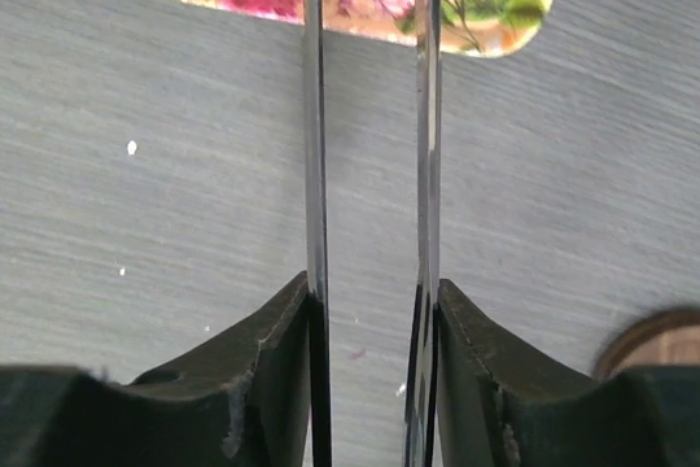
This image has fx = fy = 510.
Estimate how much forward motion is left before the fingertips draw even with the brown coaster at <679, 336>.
46 mm
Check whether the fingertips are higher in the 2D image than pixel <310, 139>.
no
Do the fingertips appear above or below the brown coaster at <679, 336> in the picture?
above
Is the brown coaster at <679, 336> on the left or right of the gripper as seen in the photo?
right
